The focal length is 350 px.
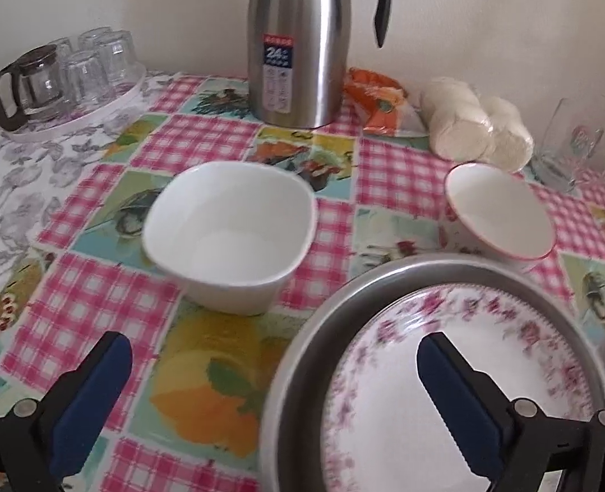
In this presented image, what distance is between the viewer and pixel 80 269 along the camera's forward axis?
24.9cm

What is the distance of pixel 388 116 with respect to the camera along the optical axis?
0.389 meters

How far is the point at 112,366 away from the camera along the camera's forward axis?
88 millimetres

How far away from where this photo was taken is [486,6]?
0.371 metres

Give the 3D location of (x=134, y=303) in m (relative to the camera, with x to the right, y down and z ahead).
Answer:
(-0.127, 0.045, 0.238)

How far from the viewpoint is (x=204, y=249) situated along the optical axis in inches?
10.80

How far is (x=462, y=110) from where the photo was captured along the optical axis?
349 mm

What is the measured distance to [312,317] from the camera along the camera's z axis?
18.0cm

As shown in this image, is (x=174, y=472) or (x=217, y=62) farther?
(x=217, y=62)

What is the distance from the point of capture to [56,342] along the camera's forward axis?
0.205 m

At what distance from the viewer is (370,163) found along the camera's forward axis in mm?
372

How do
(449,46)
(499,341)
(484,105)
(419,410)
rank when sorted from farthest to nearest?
(449,46) → (484,105) → (499,341) → (419,410)

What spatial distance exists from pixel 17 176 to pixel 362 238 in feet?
1.393

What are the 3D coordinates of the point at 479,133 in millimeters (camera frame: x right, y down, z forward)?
(214, -131, 359)

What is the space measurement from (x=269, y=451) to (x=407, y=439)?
0.082m

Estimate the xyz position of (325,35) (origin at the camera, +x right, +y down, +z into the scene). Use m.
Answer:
(0.030, -0.234, 0.331)

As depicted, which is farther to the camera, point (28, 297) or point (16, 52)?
point (16, 52)

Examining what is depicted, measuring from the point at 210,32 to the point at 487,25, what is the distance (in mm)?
448

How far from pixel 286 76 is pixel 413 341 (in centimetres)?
31.1

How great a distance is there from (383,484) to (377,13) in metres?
0.411

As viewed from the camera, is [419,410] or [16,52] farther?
[16,52]

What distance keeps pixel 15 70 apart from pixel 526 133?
72.0 centimetres

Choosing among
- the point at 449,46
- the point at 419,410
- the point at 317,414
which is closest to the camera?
the point at 317,414
